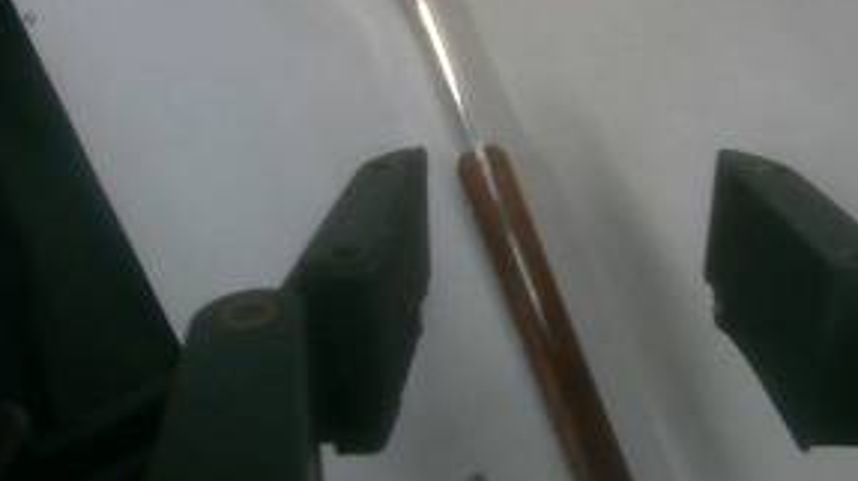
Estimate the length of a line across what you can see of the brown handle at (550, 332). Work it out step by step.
True span ≈ 1.0 cm
Edges: (525, 342), (569, 325)
Span in pixels = √((569 - 525)² + (342 - 325)²) = 47 px
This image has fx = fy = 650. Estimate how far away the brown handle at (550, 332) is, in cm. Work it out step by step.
Distance = focal length × true span / span in pixels = 650 × 1.0 / 47 = 13.8 cm
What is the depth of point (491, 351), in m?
0.141
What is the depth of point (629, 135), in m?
0.142
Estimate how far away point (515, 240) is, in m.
0.141
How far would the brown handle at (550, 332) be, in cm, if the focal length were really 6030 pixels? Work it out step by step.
Distance = focal length × true span / span in pixels = 6030 × 1.0 / 47 = 128.3 cm
